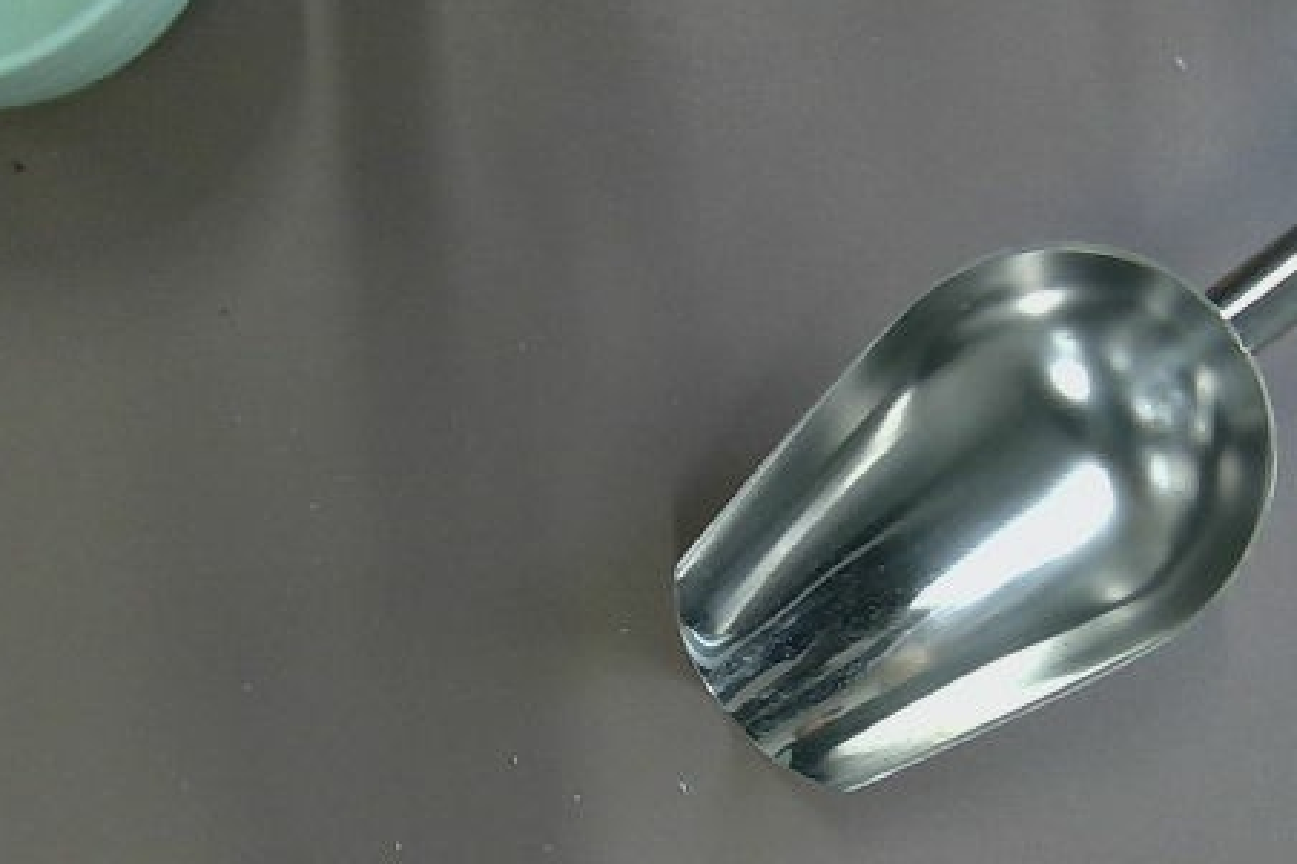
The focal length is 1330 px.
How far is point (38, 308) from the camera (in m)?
0.34
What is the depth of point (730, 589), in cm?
32.1
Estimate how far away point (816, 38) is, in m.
0.34
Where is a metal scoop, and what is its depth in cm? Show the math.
Pixel: (994, 518)
Opposite edges: (1026, 251), (1269, 495)
Size in the image = √((1269 - 1026)² + (495 - 251)²) = 344 px
Real size ≈ 7.7 cm
Distance from the camera = focal length × real size / size in the image = 1330 × 7.7 / 344 = 29.8 cm
